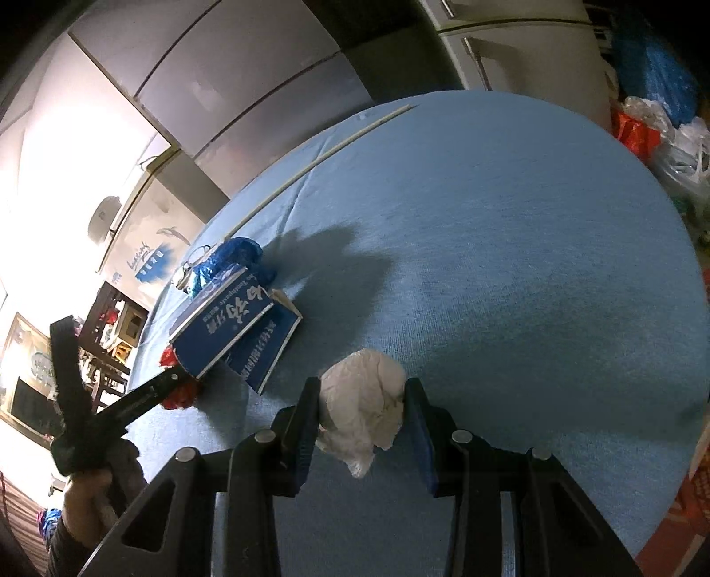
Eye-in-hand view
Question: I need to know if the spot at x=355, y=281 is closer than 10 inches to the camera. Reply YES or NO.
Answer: YES

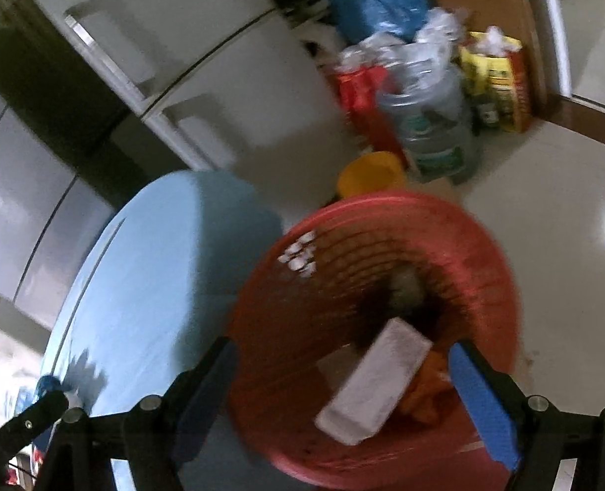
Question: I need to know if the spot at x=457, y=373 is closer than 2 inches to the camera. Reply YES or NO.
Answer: NO

